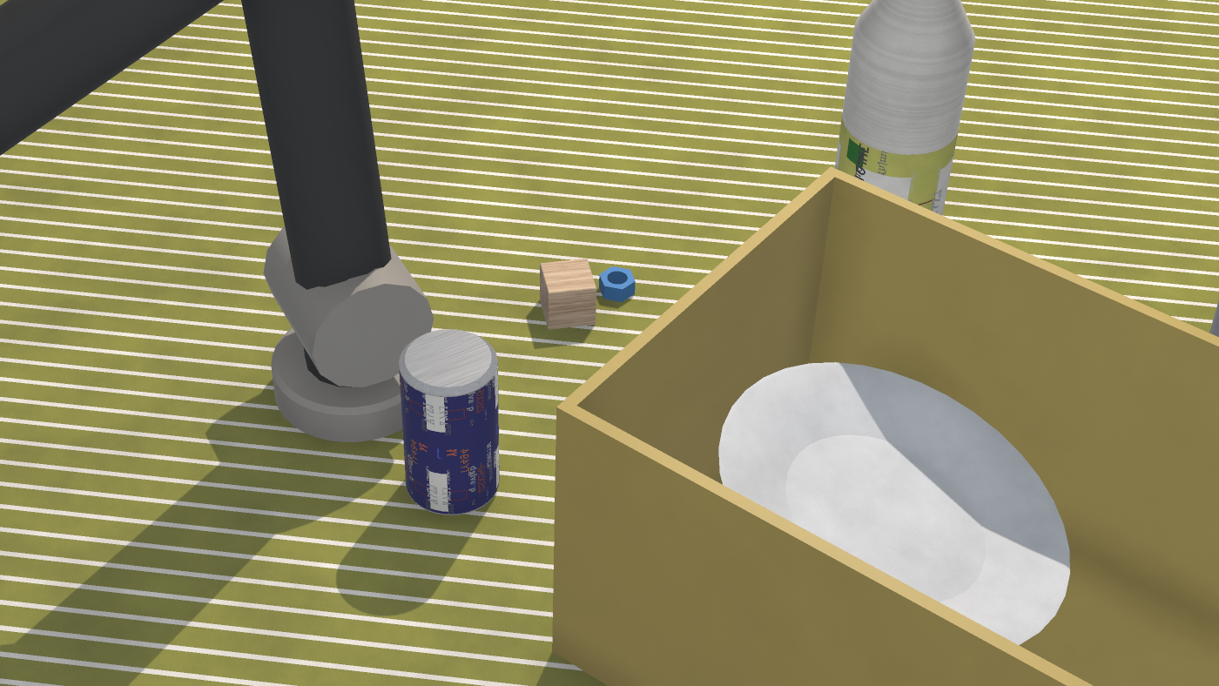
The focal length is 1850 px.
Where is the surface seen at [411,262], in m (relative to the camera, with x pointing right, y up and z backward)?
(-0.161, 0.065, -1.504)

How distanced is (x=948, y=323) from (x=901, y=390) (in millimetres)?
55

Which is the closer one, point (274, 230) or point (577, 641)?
point (577, 641)

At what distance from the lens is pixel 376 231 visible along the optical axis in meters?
1.26

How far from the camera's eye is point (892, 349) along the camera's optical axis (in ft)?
4.23

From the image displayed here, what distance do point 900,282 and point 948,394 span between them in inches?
3.54

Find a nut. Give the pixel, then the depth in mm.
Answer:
(616, 284), 1491 mm

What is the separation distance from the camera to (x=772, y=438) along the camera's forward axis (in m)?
1.18

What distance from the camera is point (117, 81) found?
1.68m

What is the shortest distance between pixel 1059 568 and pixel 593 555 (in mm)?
295

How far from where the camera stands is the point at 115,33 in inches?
42.25

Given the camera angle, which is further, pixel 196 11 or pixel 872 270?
pixel 872 270

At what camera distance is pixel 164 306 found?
1.45 m

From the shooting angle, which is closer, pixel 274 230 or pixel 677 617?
pixel 677 617

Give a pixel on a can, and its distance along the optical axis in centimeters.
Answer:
(450, 420), 123.1 centimeters

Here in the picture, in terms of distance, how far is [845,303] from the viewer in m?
1.29

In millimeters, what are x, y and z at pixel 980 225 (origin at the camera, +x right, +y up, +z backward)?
(313, 100, -1565)

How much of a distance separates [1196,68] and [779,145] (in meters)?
0.43

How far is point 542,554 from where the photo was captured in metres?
1.27
